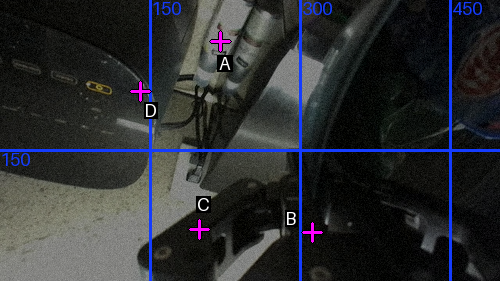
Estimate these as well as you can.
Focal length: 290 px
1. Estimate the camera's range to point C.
95 mm
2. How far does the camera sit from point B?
88 mm
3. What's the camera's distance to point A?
517 mm
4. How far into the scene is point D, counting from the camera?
293 mm
